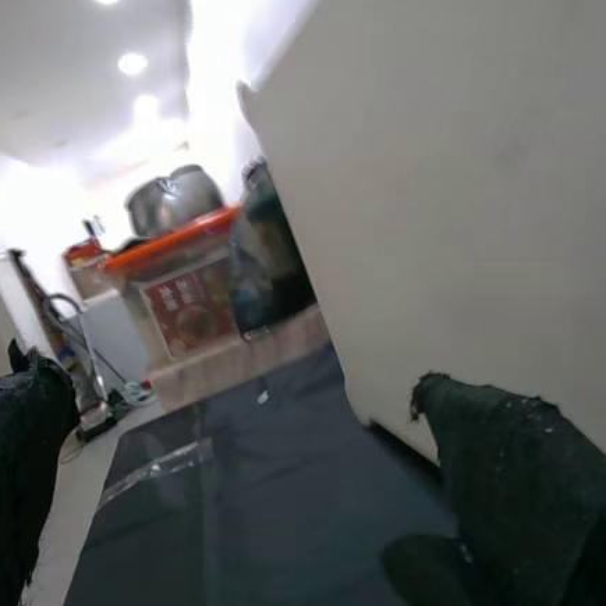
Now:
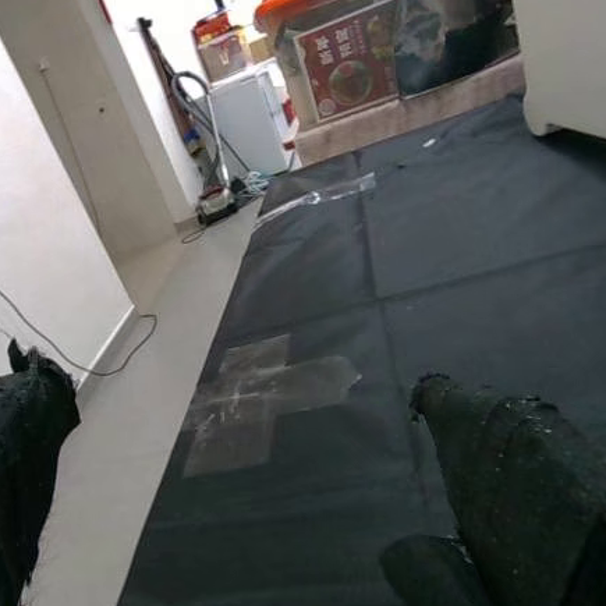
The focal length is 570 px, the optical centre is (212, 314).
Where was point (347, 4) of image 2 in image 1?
[185, 261]
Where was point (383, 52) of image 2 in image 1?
[221, 298]
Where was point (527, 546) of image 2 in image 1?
on the gripper
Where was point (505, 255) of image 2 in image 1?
[315, 569]
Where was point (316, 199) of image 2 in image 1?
[157, 471]
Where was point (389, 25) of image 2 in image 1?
[222, 277]
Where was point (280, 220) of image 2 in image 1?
[119, 499]
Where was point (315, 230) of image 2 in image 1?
[149, 517]
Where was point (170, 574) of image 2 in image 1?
out of view
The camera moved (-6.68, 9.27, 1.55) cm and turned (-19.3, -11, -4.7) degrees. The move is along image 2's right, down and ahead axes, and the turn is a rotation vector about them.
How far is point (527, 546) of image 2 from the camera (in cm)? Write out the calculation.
Match in image 1: it moves with the camera, so can't triangulate
Estimated depth ≈ 7.3 cm
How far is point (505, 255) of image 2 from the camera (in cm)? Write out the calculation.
Match in image 1: (315, 569)
Lens distortion: small
Without the rotation = (315, 569) rotated by (19.3, 11, 4.7) degrees = (406, 380)
Parallax in y = 380 - 255 = 125 px
Pixels from centre = 380 - 314 = 66 px
Depth = (focal length × move down - pixels from centre × move ahead) / parallax = (570 × 9.27 - 66 × 1.55) / 125 = (5283.9 - 102.3) / 125 = 5181.6 / 125 = 41.5 cm
